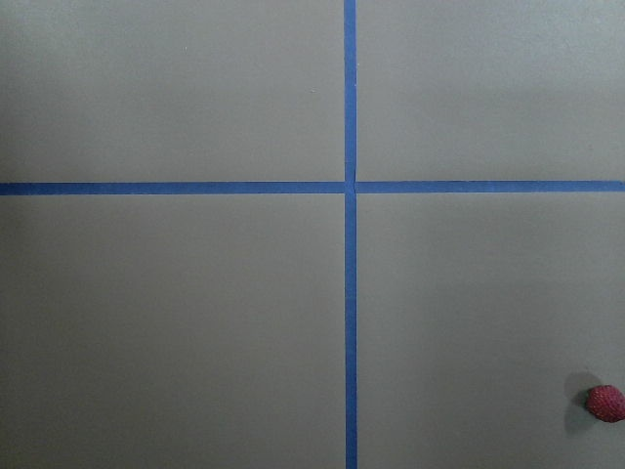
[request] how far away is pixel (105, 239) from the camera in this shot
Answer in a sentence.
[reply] The range from the camera to pixel (105, 239) is 37.6 cm.
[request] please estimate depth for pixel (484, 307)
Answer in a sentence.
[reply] Pixel (484, 307) sits 38.9 cm from the camera.
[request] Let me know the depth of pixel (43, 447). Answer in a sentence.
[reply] The distance between the lens and pixel (43, 447) is 38.3 cm.
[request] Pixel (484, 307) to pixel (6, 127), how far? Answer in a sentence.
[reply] The actual distance between pixel (484, 307) and pixel (6, 127) is close to 42.5 cm.
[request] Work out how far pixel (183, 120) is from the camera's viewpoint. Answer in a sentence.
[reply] The camera depth at pixel (183, 120) is 37.3 cm.
